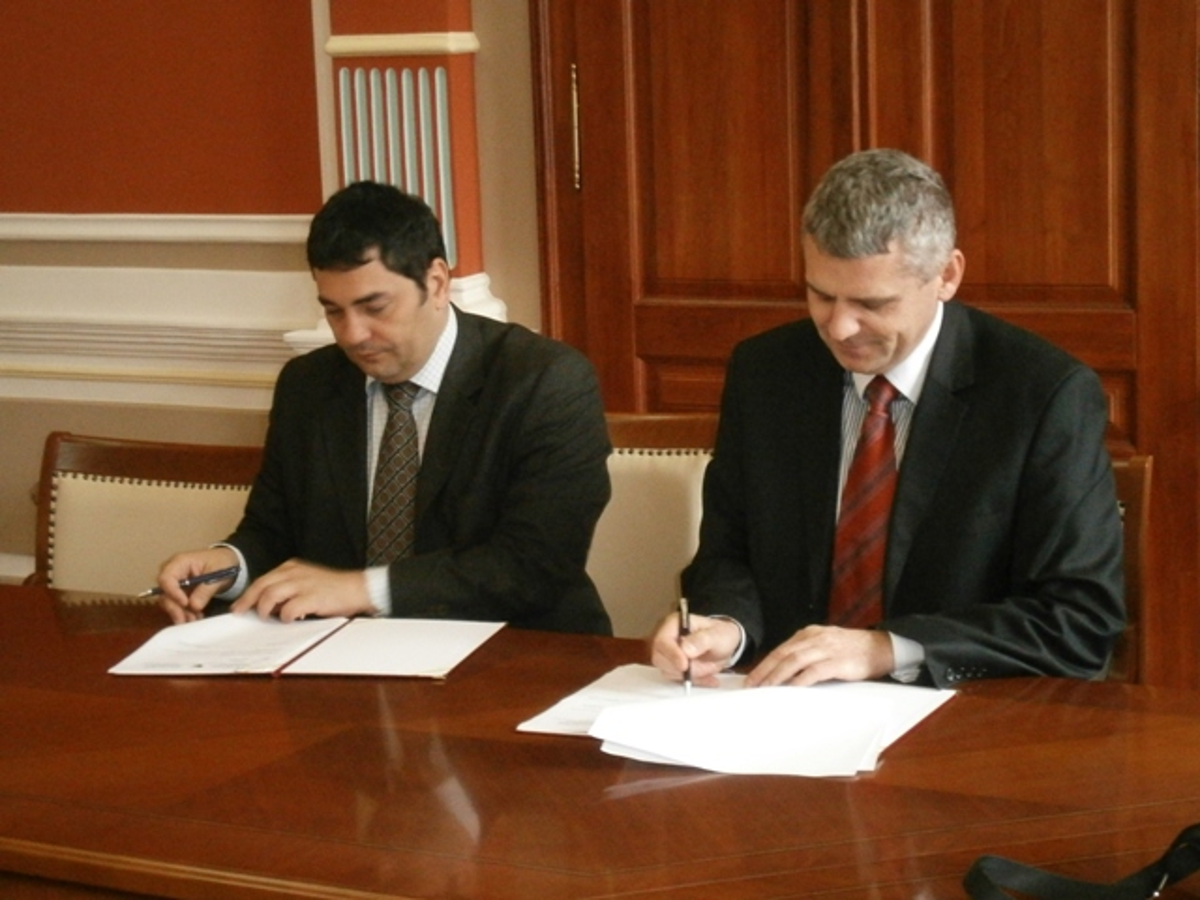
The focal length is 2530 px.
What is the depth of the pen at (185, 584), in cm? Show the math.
Edge pixels: (138, 595), (238, 574)
Real span across the view ≈ 13.6 cm
Apparent span = sqrt((238 - 138)^2 + (595 - 574)^2) = 102 px
Depth = focal length * real span / apparent span = 2530 * 13.6 / 102 = 337.3 cm
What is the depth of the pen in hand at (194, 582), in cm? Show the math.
Edge pixels: (140, 594), (238, 574)
Real span across the view ≈ 13.2 cm
Apparent span = sqrt((238 - 140)^2 + (594 - 574)^2) = 100 px
Depth = focal length * real span / apparent span = 2530 * 13.2 / 100 = 334.0 cm
